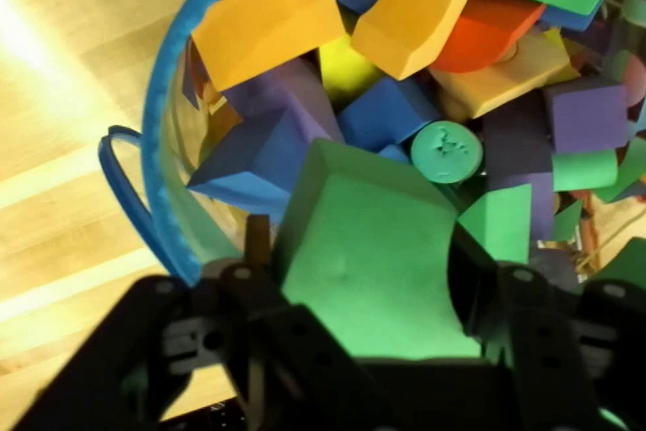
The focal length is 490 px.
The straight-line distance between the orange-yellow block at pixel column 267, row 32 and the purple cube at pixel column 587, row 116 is 19.0 centimeters.
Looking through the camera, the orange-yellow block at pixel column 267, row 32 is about 23.0 centimeters away.
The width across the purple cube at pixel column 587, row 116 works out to 4.2 centimeters.
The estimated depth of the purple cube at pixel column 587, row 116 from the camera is 27.7 centimeters.
